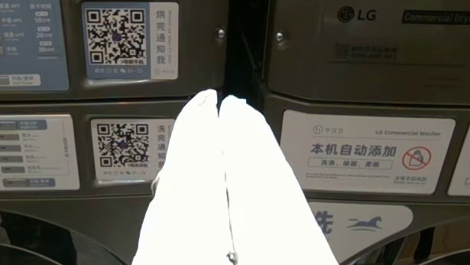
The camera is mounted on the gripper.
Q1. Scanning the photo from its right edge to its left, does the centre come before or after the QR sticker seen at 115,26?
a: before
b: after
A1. a

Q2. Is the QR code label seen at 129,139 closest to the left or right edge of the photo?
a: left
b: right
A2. a

